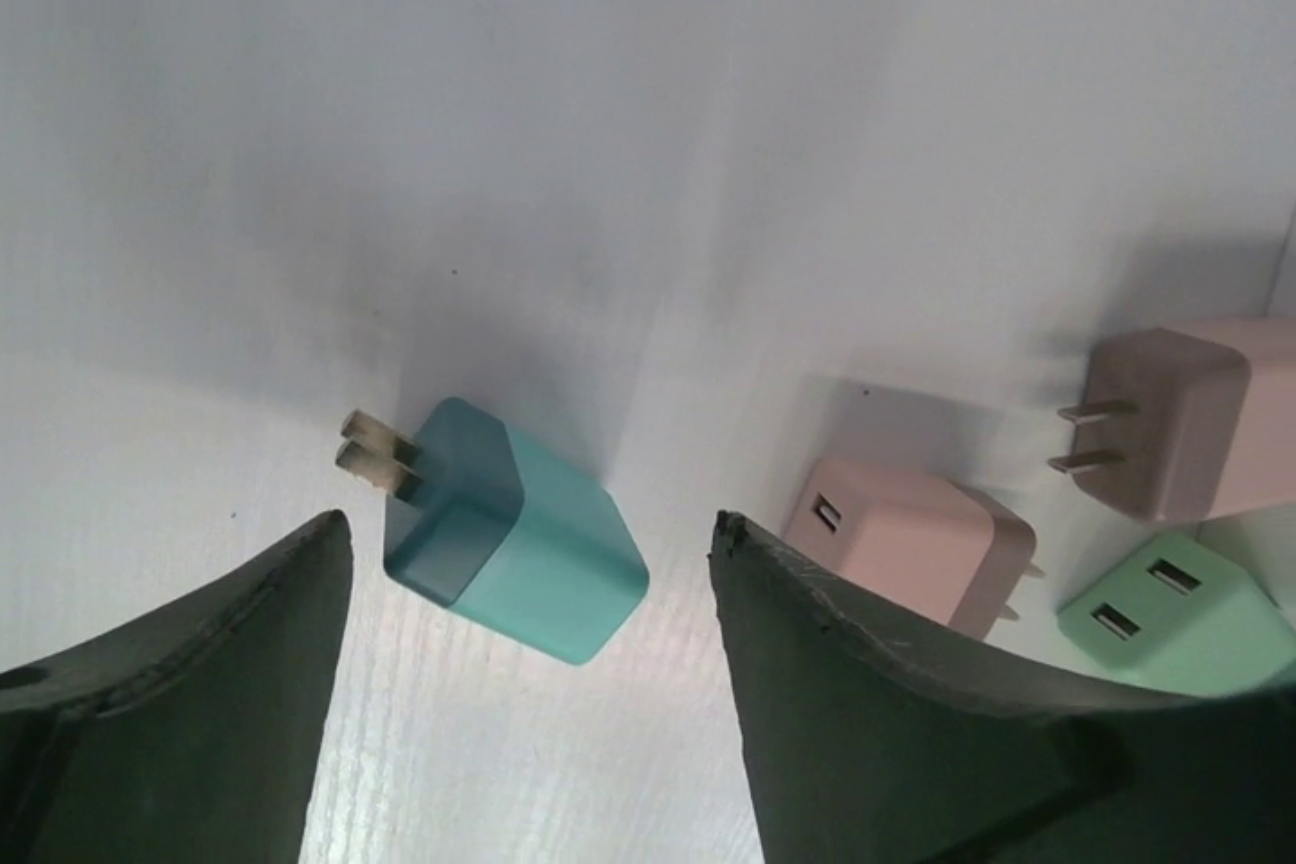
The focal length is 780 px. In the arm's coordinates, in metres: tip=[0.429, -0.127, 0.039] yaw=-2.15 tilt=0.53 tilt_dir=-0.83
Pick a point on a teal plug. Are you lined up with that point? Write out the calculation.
Teal plug: at (1178, 621)
Going straight down, the gripper lands at: (530, 526)
Error right in the picture ≈ 0.162 m
Error up in the picture ≈ -0.042 m
Picture right, in the arm's axes = (cos(yaw), sin(yaw)) = (cos(-2.15), sin(-2.15)) = (-0.547, -0.837)
Picture up, in the arm's axes = (-sin(yaw), cos(yaw)) = (0.837, -0.547)
Move = error right × picture right + error up × picture up = 0.162 × (-0.547, -0.837) + (-0.042) × (0.837, -0.547) = (-0.124, -0.113) m
New position = tip + move = (0.429, -0.127) + (-0.124, -0.113) = (0.305, -0.240) m
Distance to move = √((-0.124)² + (-0.113)²) = 0.168 m
Lined up (within 0.02 m)? 0.168 ≥ 0.02, so no
